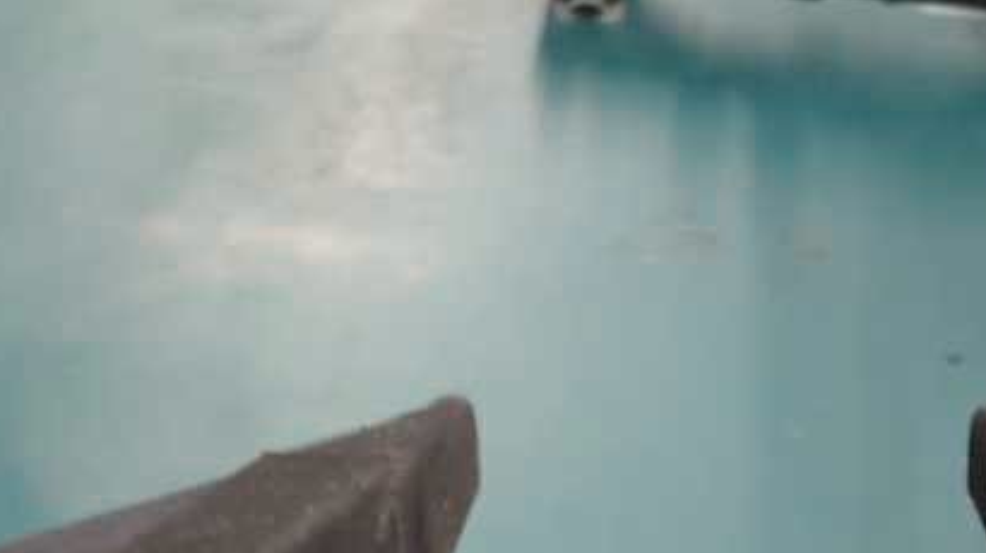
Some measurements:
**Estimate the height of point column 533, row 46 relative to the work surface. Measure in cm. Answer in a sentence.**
It's 0.0 centimeters up.

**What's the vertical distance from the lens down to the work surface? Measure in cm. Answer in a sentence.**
The camera is at 27.1 centimeters.

